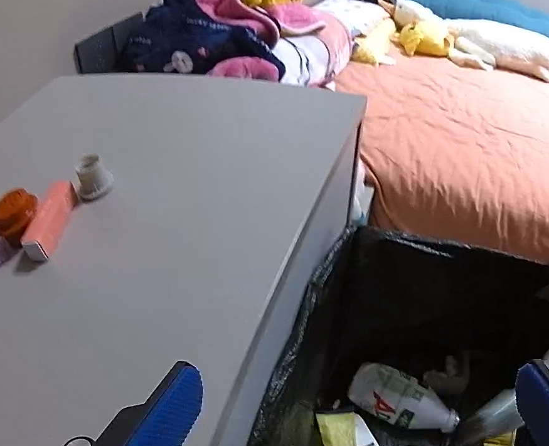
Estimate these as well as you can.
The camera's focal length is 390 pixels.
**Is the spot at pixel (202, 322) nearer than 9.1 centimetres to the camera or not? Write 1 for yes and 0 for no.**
0

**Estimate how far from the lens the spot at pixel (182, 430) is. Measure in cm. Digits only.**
9.7

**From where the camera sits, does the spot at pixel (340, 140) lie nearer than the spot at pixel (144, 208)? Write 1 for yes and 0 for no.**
0

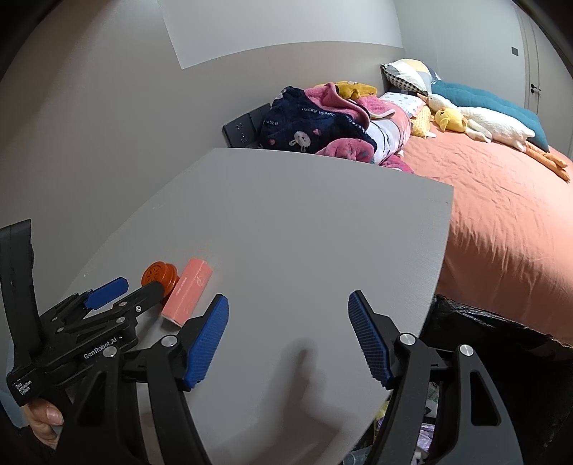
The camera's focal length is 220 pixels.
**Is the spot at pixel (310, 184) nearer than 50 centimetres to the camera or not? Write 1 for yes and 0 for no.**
1

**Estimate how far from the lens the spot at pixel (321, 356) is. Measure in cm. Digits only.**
13.9

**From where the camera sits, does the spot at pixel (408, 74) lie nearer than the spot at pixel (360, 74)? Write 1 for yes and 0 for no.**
0

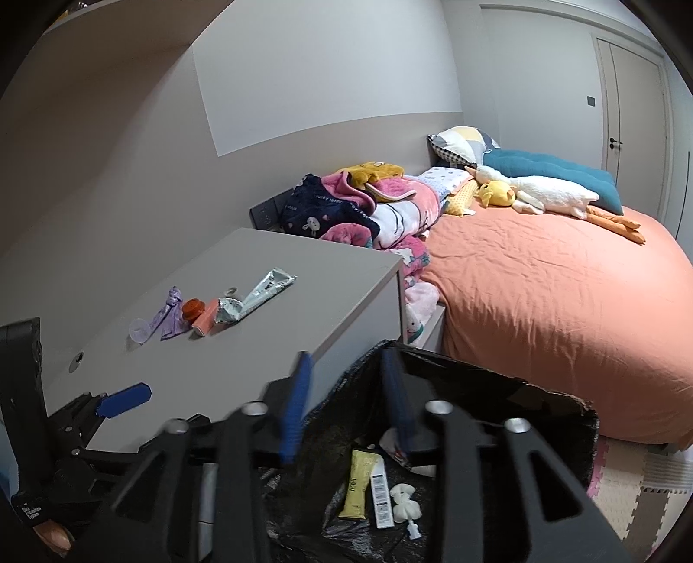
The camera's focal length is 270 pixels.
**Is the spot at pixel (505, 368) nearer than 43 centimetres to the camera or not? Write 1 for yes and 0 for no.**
0

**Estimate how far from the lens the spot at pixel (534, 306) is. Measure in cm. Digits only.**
66.2

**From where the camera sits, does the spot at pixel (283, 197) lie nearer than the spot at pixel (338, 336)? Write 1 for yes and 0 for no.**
0

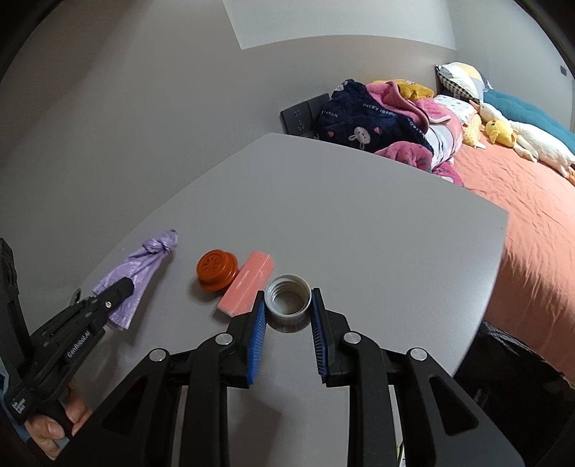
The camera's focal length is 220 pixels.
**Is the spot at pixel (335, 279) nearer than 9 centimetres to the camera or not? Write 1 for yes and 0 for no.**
0

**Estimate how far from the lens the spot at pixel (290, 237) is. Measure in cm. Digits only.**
24.2

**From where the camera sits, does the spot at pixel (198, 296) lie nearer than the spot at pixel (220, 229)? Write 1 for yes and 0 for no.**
1

